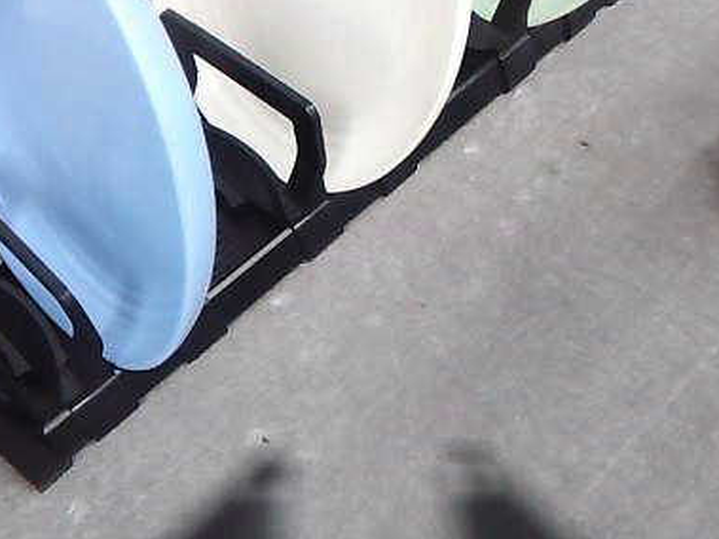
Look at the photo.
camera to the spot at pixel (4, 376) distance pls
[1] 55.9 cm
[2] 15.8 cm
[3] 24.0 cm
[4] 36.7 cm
[4]
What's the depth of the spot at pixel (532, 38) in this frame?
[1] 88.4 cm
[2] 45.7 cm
[2]
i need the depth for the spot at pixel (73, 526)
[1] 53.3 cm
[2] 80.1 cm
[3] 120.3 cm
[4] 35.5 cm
[4]
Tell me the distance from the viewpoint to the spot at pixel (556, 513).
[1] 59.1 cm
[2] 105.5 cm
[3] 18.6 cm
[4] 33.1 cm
[4]
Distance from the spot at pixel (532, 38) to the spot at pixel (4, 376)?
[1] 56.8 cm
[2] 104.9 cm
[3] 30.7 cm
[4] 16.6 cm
[3]
